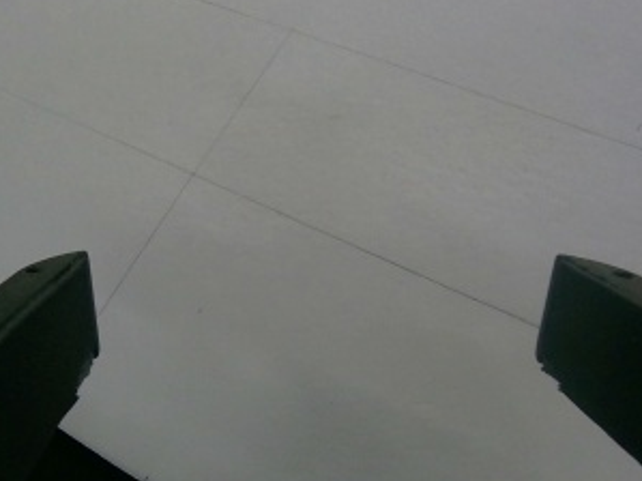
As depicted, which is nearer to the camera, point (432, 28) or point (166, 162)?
point (166, 162)

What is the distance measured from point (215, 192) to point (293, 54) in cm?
8.2

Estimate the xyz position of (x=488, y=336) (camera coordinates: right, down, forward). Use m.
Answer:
(0.060, 0.035, 0.175)

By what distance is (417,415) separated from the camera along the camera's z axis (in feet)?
0.53

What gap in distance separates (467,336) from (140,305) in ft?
0.40

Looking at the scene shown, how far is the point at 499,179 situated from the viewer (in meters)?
0.20

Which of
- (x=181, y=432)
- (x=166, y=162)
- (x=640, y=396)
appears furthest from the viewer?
(x=166, y=162)

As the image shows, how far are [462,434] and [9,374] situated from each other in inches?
5.63

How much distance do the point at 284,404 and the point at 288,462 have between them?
0.061 ft

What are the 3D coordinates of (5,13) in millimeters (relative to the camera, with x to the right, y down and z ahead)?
(-168, -121, 232)

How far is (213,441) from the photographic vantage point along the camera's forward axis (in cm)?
15.5

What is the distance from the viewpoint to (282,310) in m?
0.17

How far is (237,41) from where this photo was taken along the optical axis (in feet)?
0.75

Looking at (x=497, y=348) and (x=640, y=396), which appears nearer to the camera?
(x=640, y=396)

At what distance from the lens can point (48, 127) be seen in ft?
0.67

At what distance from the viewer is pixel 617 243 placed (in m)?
0.19

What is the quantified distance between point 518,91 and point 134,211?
7.05 inches

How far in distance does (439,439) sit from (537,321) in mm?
57

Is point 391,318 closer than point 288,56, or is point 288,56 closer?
point 391,318

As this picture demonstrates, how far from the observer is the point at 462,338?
6.88 inches

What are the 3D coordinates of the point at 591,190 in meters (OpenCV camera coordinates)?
(0.110, -0.021, 0.202)

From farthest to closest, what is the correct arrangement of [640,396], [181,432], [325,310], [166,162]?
[166,162], [325,310], [181,432], [640,396]

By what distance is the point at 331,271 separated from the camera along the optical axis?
18.3 cm
